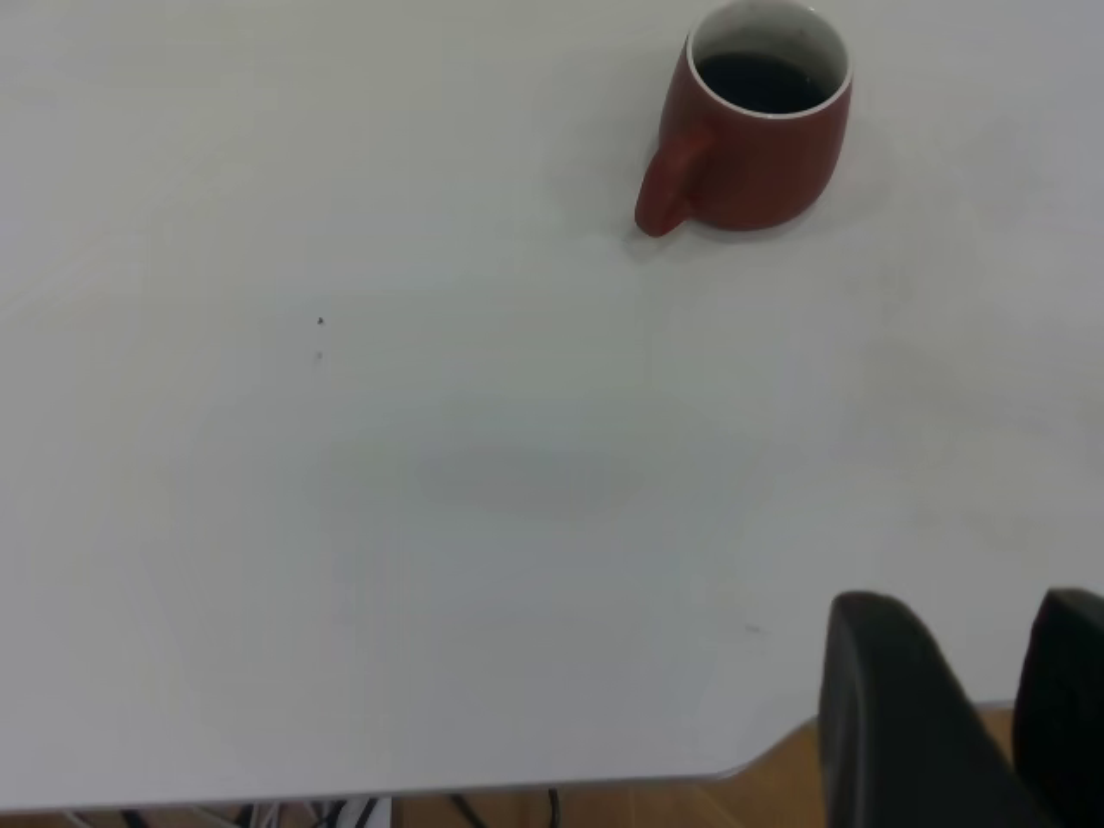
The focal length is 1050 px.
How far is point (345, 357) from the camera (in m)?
0.542
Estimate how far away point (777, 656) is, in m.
0.474
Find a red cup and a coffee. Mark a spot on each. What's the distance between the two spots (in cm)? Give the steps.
Red cup: at (733, 168), depth ~ 52.2 cm
Coffee: at (768, 85), depth ~ 55.4 cm
Offset in the image plane ~ 5.5 cm
Depth offset = 55.4 - 52.2 = 3.2 cm
Total distance = sqrt(offset in the image plane**2 + depth offset**2) = sqrt(5.5**2 + 3.2**2) = 6.4 cm
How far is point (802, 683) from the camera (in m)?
0.468
